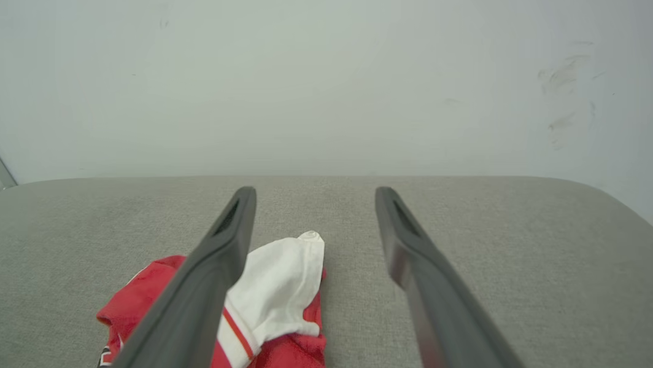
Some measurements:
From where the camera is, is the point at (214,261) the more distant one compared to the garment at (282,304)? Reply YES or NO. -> NO.
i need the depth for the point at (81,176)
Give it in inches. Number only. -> 31.0
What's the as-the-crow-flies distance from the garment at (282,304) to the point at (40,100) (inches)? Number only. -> 34.4
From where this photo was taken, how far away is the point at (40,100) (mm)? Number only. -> 682
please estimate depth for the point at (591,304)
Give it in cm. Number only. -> 26.9
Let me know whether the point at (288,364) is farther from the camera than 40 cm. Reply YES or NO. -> NO.
